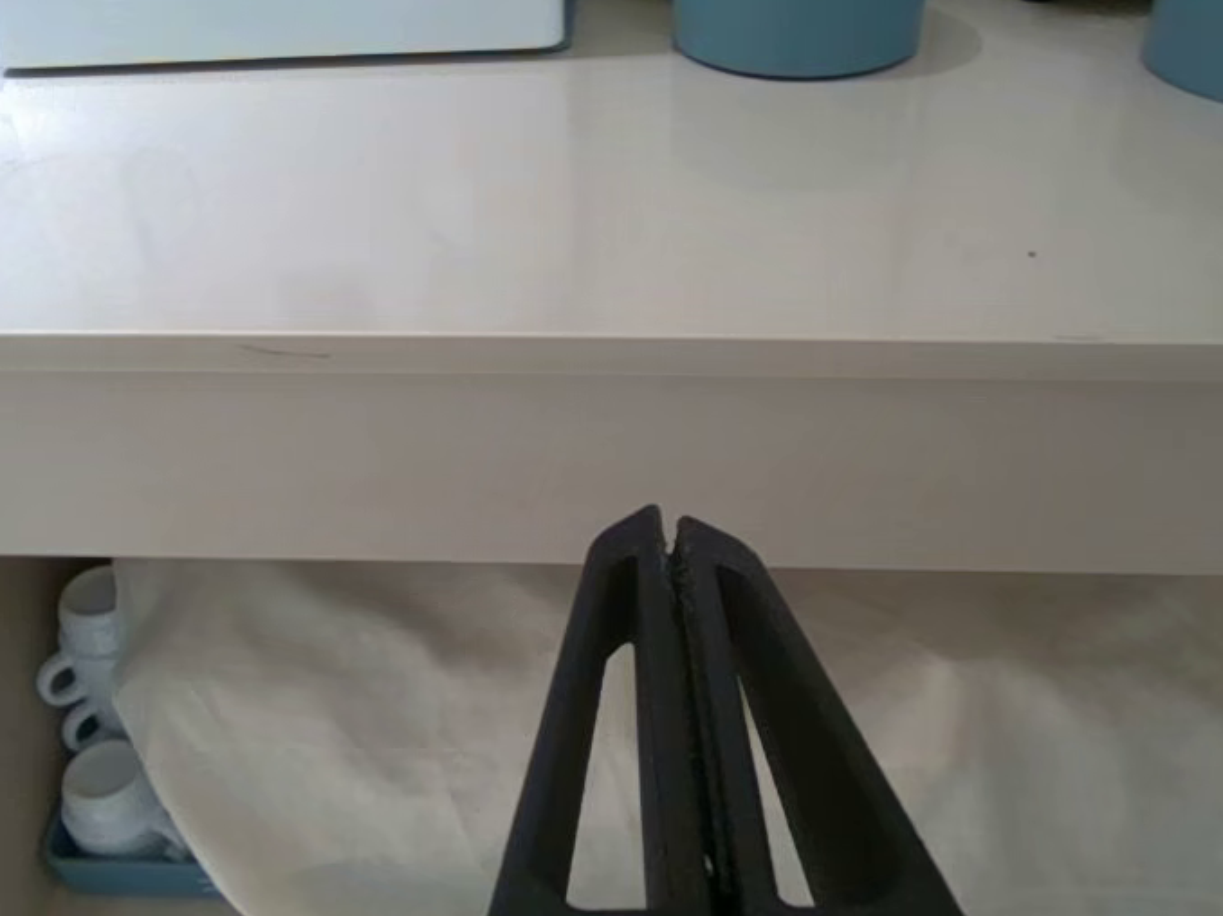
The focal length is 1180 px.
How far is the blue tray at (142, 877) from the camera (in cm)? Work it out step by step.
True span ≈ 11.2 cm
Endpoints: (43, 842), (201, 898)
Span in pixels = sqrt((201 - 43)^2 + (898 - 842)^2) = 168 px
Depth = focal length * true span / span in pixels = 1180 * 11.2 / 168 = 78.7 cm
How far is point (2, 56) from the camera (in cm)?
56.4
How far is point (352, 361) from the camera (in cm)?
39.0
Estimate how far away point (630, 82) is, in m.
0.542
